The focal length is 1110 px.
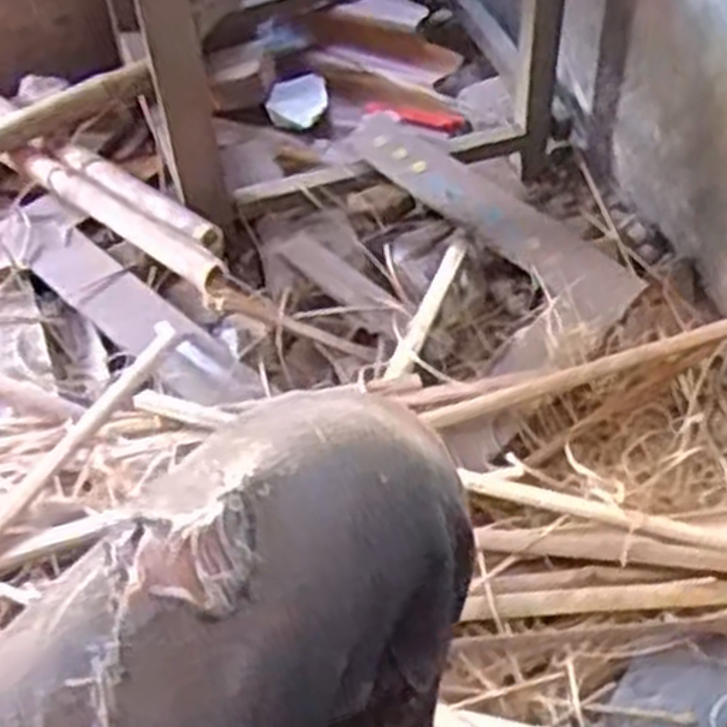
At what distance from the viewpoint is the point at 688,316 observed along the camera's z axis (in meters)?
1.139

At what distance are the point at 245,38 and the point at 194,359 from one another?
56.9 cm

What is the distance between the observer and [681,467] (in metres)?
0.997

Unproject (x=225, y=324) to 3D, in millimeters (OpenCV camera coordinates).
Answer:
(-139, -41, 1152)

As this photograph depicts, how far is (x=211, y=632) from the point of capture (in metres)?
0.415

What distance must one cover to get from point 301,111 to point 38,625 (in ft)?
3.379

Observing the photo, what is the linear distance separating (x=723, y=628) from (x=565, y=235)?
45.3cm

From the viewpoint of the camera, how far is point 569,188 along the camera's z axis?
51.04 inches

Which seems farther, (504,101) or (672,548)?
(504,101)

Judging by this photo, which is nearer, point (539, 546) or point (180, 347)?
point (539, 546)

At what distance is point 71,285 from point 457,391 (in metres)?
0.464

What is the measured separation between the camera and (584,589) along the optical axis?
2.960 ft

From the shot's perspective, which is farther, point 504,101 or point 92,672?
point 504,101

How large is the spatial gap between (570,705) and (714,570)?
0.534 feet

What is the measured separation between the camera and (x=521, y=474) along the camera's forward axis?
991mm

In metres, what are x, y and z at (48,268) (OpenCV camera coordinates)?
(-0.339, -0.106, 1.241)

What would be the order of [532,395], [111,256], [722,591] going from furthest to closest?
[111,256]
[532,395]
[722,591]

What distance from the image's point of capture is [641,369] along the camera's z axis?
1.054 metres

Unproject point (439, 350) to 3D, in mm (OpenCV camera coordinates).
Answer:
(76, -14, 1104)

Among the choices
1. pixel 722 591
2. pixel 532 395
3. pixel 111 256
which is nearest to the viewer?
pixel 722 591

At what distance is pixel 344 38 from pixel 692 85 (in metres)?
0.613

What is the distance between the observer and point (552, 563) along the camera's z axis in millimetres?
918

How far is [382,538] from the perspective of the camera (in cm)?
43.1
